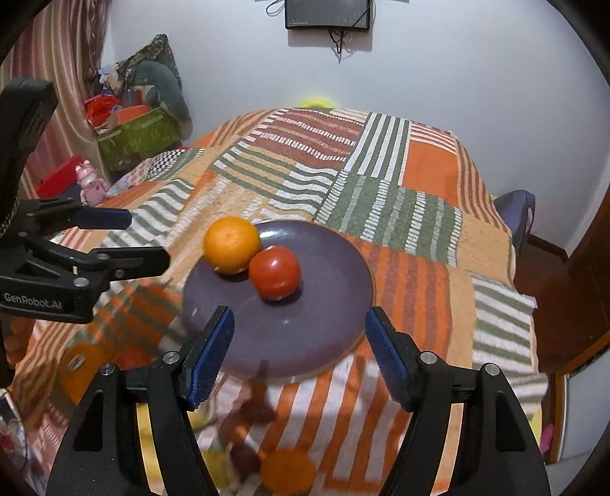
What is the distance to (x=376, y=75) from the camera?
0.85 metres

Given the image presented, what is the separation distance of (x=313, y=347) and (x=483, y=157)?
1.37 metres

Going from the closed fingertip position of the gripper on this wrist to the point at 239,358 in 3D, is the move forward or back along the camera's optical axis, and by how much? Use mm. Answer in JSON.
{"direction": "forward", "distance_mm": 52}

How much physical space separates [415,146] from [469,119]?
2.816 ft

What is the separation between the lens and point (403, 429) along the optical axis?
136 mm

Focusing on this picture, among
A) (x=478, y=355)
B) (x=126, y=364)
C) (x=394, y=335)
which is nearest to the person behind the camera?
(x=394, y=335)

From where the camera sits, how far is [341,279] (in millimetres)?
231

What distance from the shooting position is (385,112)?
0.98 meters

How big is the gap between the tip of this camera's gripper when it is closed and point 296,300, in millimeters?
98

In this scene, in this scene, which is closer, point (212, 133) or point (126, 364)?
point (126, 364)

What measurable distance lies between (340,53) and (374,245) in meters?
1.08

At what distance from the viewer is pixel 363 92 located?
94.2cm

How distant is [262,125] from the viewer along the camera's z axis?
17.04 inches

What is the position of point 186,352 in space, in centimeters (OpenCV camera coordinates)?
(-4.1, 3.6, 7.4)

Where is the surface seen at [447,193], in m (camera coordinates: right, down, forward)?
(0.262, -0.105, 0.344)

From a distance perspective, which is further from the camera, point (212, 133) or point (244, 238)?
point (212, 133)

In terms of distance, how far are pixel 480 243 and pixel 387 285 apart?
0.22 m

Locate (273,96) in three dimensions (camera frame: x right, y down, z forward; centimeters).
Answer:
(-13.3, -85.6, 108.3)

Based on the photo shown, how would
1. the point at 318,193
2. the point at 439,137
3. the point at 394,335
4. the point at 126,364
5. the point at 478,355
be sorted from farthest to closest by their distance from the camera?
the point at 439,137
the point at 318,193
the point at 478,355
the point at 126,364
the point at 394,335

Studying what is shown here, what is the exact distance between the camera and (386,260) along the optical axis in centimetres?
26.4

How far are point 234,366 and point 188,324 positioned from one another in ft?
0.21

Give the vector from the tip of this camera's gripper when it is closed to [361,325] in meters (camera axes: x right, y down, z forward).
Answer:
(0.052, 0.025, 0.060)

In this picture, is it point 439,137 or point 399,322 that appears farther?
point 439,137

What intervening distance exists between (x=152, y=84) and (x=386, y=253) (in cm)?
160.0

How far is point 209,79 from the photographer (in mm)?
1063

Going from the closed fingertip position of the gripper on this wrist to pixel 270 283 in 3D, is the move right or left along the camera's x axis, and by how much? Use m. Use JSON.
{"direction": "left", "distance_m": 0.026}

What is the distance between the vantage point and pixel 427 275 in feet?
0.79
